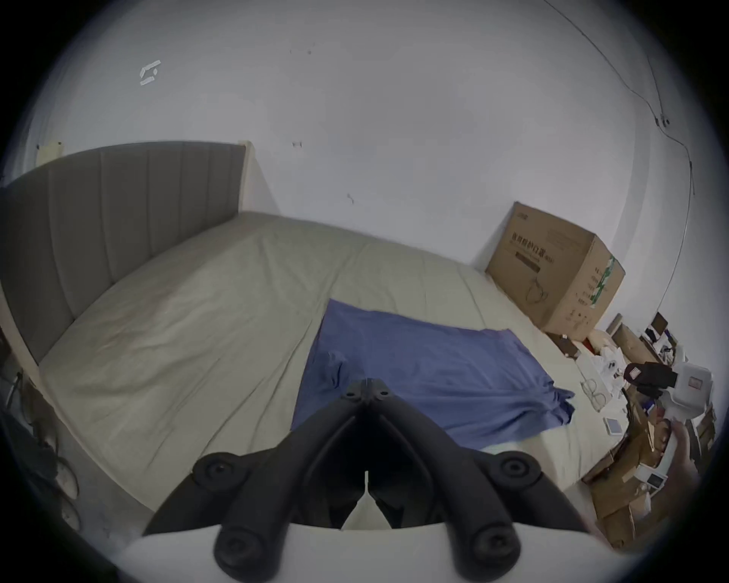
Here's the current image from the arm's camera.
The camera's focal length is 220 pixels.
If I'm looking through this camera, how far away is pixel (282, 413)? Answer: 25.8 cm
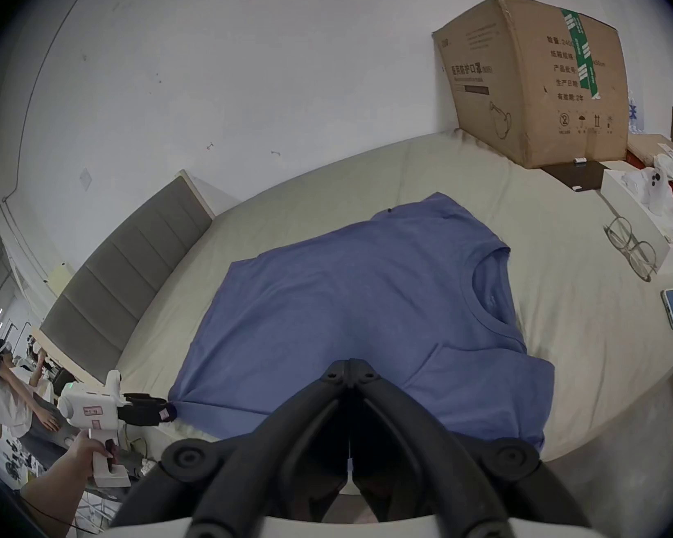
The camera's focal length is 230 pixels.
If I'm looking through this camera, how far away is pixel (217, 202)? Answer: 131.8 cm
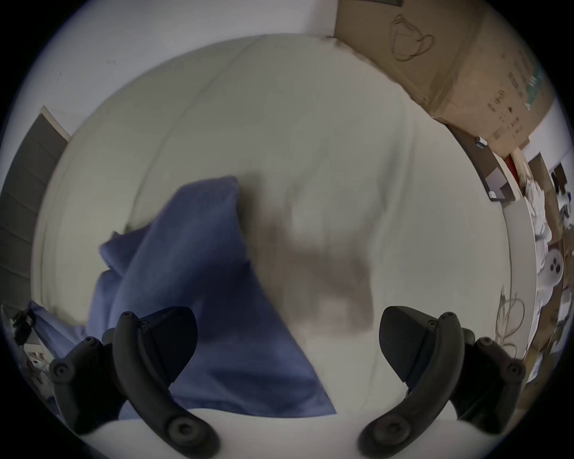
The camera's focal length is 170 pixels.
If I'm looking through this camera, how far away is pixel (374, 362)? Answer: 7.0 cm
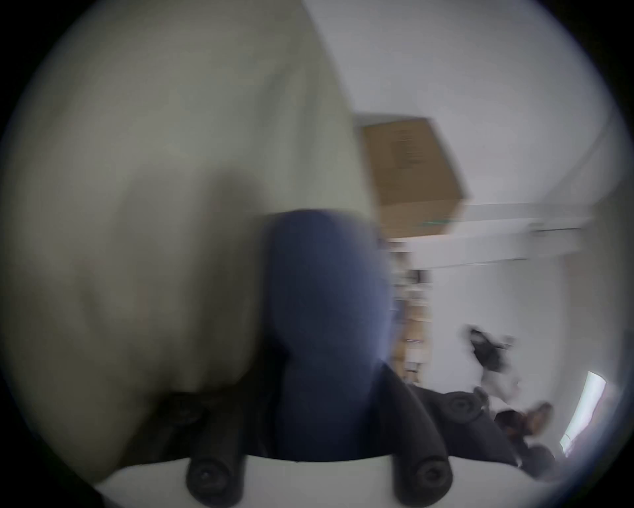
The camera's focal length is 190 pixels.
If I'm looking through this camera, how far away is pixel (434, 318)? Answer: 278.4 cm
